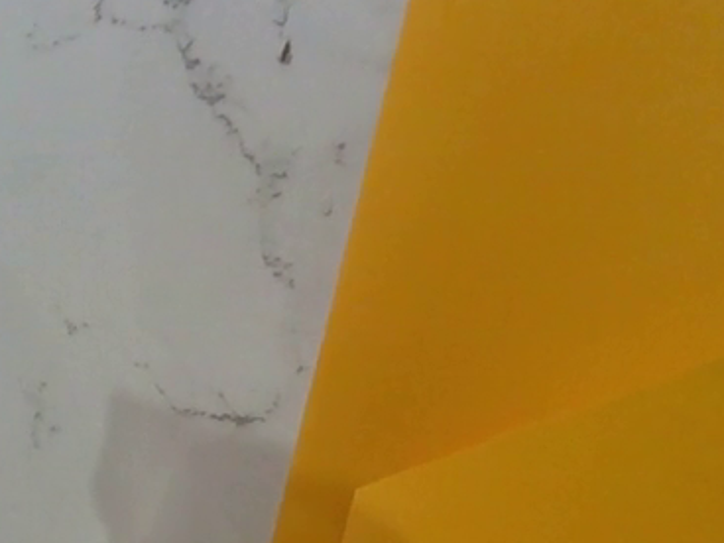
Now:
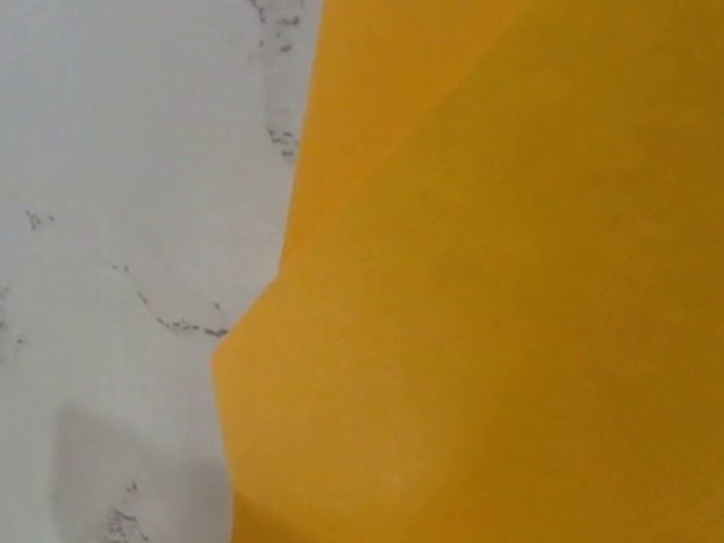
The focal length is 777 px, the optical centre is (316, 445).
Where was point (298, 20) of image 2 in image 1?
[285, 174]
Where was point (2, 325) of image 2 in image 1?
[38, 415]
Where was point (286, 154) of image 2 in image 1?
[277, 275]
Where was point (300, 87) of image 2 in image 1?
[287, 223]
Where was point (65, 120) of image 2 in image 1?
[100, 248]
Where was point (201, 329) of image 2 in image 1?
[207, 414]
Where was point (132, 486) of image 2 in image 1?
out of view
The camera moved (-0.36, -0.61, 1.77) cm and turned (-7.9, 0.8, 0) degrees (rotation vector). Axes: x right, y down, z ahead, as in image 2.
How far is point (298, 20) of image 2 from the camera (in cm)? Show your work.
Same point in image 1: (285, 174)
Lens distortion: small
Corrected for the turn = (285, 174) rotated by (7.9, -0.8, 0) degrees = (272, 47)
Shift in y = 47 − 20 = 27 px
Pixels from centre = 47 − 445 = -398 px
Depth = (focal length × move down − pixels from centre × move ahead) ÷ shift = (777 × (-0.61) − (-398) × 1.77) ÷ 27 = (-473.97 − (-704.46)) ÷ 27 = 230.49 ÷ 27 = 8.5 cm
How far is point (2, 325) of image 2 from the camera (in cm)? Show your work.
Same point in image 1: (38, 415)
Lens distortion: small
Corrected for the turn = (38, 415) rotated by (7.9, -0.8, 0) degrees = (21, 306)
Shift in x = 21 − 2 = 19 px
Pixels from centre = 21 − 316 = -295 px
Depth = (focal length × move right − pixels from centre × move ahead) ÷ shift = (777 × (-0.36) − (-295) × 1.77) ÷ 19 = (-279.72 − (-522.15)) ÷ 19 = 242.43 ÷ 19 = 12.8 cm
